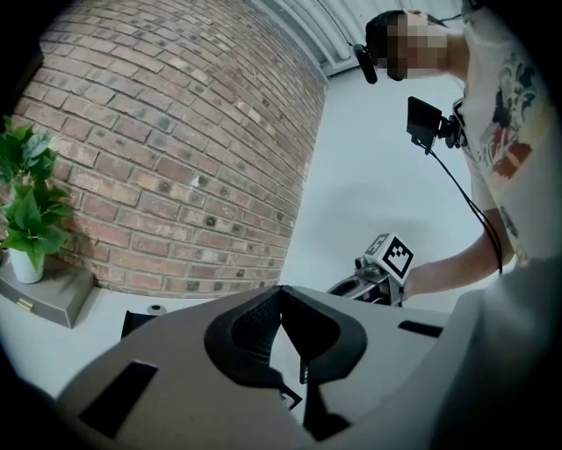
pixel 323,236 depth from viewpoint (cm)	63.2
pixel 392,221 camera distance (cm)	44.6
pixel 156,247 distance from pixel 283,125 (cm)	74.7
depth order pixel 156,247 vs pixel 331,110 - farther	pixel 331,110
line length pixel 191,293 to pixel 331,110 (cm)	137.5
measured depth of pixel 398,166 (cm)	46.0
